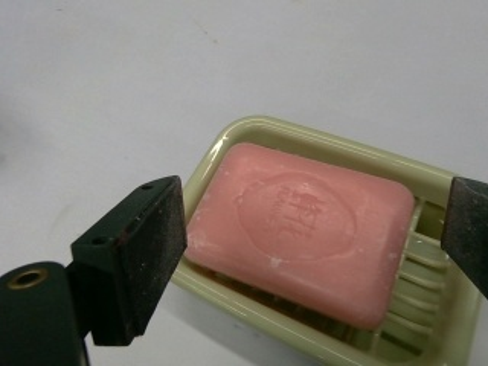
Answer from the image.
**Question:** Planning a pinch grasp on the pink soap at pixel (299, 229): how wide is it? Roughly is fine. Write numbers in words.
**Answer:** five centimetres

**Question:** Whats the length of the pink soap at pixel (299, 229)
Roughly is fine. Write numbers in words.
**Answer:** seven centimetres

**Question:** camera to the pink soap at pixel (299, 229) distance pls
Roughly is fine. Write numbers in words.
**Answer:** eleven centimetres

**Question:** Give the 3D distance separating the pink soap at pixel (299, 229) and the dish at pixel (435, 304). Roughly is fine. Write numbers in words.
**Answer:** six centimetres

